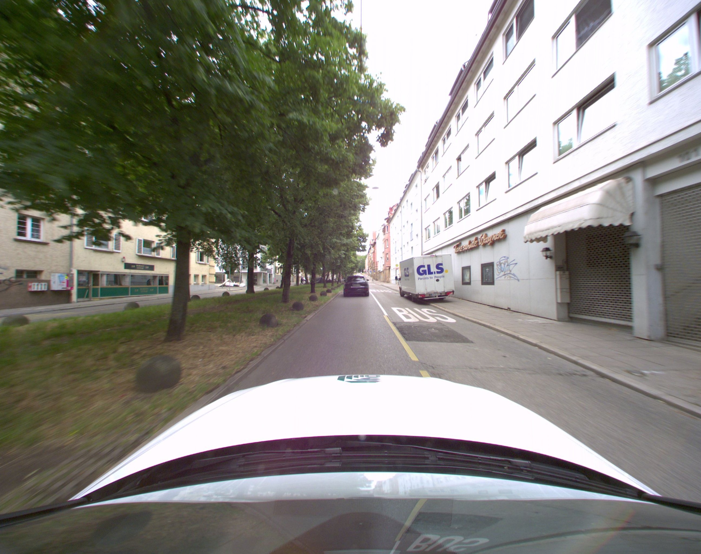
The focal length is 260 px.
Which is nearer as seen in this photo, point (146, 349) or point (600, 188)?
point (146, 349)

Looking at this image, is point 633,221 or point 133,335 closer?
point 133,335

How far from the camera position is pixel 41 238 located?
15.7 m

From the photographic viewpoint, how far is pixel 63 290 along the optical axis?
1608cm

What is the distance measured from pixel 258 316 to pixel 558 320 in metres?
9.91

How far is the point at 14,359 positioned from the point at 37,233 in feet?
60.8

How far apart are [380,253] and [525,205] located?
198 feet

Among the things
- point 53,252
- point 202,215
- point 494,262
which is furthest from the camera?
point 53,252

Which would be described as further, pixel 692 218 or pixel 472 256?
pixel 472 256

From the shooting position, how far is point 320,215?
37.6 feet

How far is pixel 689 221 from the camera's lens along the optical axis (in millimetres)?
5859

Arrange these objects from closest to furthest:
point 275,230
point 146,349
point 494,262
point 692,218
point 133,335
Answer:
point 146,349 < point 133,335 < point 692,218 < point 494,262 < point 275,230

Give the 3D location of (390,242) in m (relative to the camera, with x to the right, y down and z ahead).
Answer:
(7.32, -6.66, 53.88)

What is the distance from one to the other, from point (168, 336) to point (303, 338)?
2877 millimetres

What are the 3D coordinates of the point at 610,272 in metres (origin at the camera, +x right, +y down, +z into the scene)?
(8.32, -0.10, 8.57)

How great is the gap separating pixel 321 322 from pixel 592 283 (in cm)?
901

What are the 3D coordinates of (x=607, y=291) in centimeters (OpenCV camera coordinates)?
(824, 52, 857)

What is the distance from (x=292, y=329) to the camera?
7422 millimetres

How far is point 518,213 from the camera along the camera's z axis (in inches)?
407

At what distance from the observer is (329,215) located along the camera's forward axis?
11.1 metres

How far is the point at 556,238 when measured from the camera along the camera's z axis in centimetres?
861

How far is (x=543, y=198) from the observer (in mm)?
8900

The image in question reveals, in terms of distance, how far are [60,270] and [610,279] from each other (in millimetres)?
26826
